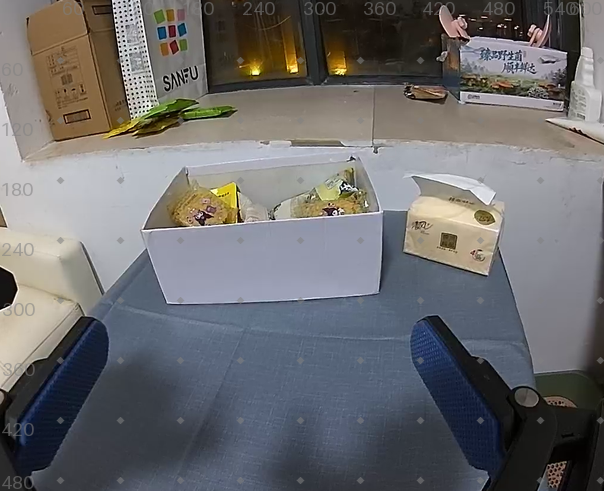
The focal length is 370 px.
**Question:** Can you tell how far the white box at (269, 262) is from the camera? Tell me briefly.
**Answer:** 427mm, roughly.

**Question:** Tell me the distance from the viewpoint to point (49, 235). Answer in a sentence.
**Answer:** I'd say 898mm.

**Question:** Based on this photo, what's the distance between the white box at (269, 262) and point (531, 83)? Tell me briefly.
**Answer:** Somewhere around 772mm.

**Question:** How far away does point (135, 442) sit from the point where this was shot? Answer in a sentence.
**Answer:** I'd say 296mm.

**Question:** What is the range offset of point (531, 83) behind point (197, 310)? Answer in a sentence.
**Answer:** Point (531, 83) sits 237mm further back.

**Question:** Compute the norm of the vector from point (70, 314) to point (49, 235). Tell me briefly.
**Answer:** roughly 257mm

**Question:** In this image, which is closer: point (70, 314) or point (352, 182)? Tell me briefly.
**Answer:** Point (352, 182).

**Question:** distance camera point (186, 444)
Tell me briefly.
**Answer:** 299mm or so.

